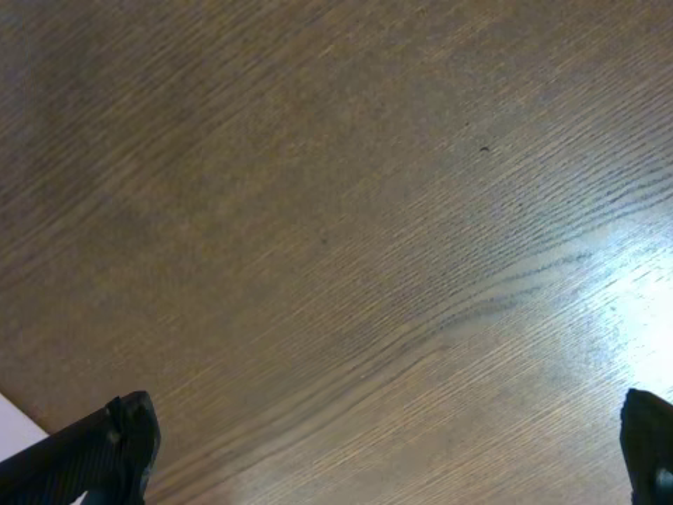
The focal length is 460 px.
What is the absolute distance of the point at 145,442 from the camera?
0.313 ft

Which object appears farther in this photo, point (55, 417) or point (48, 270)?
point (55, 417)

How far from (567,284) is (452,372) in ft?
0.273

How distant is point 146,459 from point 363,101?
0.186 meters

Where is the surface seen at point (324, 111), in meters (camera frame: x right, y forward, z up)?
(-0.005, 0.232, 0.071)

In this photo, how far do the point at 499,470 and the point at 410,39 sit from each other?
0.846 feet

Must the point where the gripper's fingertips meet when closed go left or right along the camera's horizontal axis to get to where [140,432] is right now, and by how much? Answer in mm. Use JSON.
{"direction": "left", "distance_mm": 47}

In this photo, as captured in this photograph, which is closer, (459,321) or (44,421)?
(459,321)

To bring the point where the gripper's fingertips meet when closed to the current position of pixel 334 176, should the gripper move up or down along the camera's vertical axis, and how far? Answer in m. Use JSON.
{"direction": "up", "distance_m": 0.074}

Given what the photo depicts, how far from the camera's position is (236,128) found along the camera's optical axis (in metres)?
0.236

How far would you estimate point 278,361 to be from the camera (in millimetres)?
266

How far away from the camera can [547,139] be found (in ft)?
0.750

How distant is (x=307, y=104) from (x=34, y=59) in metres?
0.134

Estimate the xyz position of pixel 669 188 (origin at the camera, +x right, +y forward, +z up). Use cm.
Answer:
(18.2, 23.1, 3.5)

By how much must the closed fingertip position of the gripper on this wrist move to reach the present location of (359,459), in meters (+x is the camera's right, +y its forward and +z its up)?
(0.006, 0.186, -0.093)

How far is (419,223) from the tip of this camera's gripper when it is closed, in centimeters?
16.1

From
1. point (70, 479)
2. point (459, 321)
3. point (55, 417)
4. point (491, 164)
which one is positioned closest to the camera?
point (70, 479)

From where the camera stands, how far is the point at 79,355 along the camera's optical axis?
272mm

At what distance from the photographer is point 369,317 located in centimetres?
25.7

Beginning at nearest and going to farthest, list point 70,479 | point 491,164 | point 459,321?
point 70,479
point 491,164
point 459,321

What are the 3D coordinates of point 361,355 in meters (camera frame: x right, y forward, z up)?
(0.015, 0.263, -0.060)

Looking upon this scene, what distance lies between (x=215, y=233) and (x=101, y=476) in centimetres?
17.6

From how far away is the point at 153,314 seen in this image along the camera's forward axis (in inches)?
10.36

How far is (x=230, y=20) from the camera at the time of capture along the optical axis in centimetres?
22.4

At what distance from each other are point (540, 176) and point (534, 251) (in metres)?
0.042

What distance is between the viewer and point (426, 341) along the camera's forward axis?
0.259 meters
